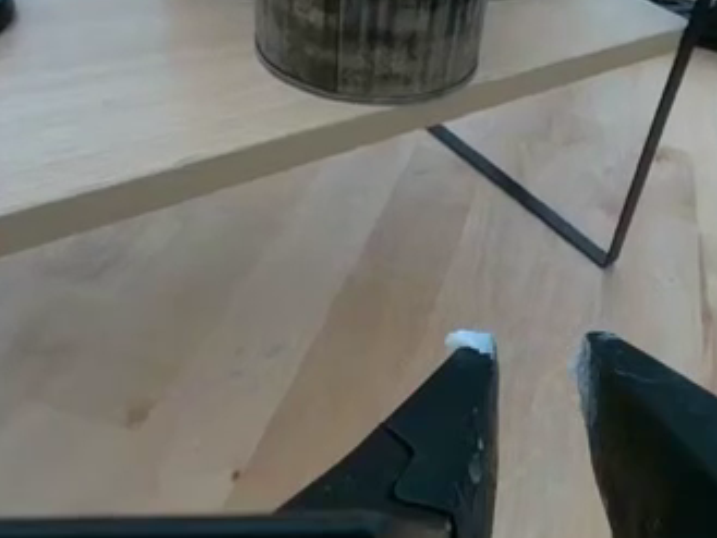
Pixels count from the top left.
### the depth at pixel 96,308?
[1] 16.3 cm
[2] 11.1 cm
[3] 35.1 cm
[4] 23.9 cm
3

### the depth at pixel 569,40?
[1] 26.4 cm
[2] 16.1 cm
1

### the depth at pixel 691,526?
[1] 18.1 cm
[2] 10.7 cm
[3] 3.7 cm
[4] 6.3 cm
4

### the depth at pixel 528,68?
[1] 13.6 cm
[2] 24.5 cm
2

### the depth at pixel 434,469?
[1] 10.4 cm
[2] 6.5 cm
2

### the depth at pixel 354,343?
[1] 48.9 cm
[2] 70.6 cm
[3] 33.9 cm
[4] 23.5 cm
3

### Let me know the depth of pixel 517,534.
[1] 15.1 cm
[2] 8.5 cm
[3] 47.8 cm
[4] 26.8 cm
4

